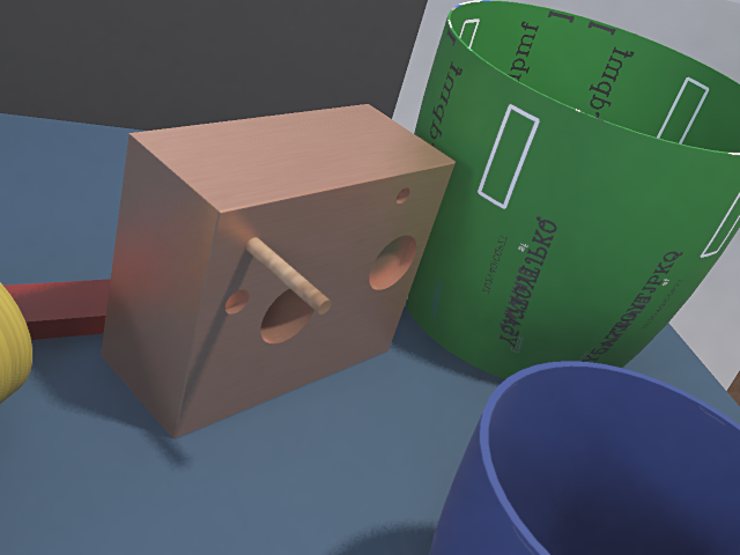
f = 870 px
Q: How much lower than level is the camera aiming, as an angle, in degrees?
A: Roughly 32°
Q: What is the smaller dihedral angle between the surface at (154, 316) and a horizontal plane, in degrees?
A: Roughly 90°
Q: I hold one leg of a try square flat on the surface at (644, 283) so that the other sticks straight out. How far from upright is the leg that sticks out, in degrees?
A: Roughly 84°
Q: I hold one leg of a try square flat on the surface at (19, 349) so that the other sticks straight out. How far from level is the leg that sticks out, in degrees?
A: Roughly 14°
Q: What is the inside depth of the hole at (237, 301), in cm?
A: Roughly 0.4 cm
